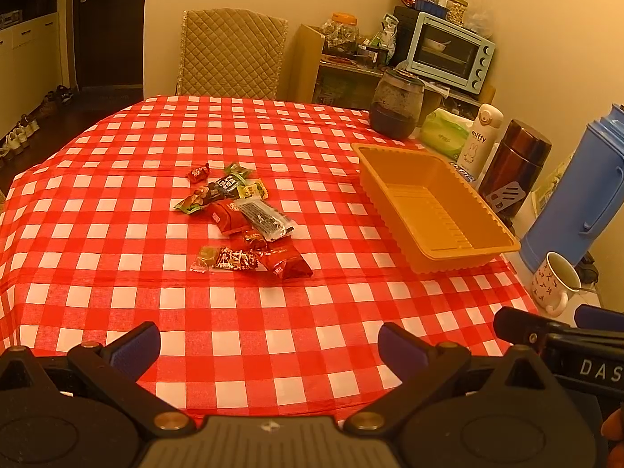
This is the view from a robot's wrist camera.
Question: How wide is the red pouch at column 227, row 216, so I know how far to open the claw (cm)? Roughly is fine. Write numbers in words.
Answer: Four centimetres.

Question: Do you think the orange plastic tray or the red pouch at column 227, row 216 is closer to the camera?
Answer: The red pouch.

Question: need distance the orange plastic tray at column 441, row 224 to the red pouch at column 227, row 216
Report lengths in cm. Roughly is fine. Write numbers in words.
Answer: Thirty-six centimetres.

